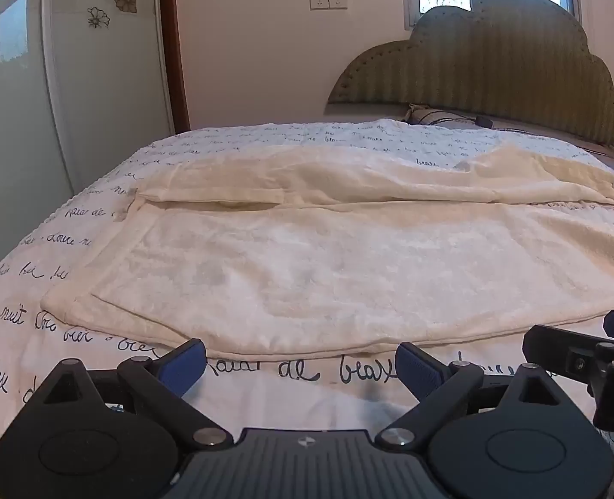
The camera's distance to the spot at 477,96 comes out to 131.3 cm.
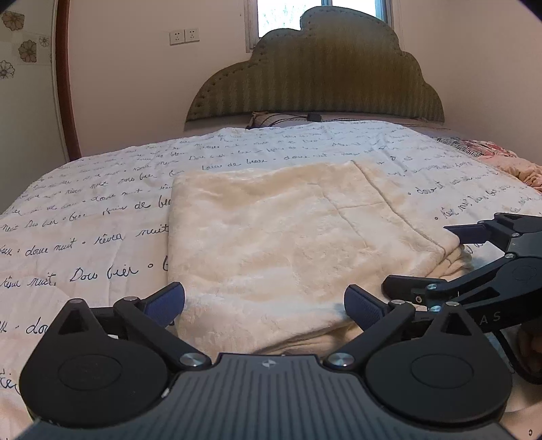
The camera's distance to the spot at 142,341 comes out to 7.2 cm.
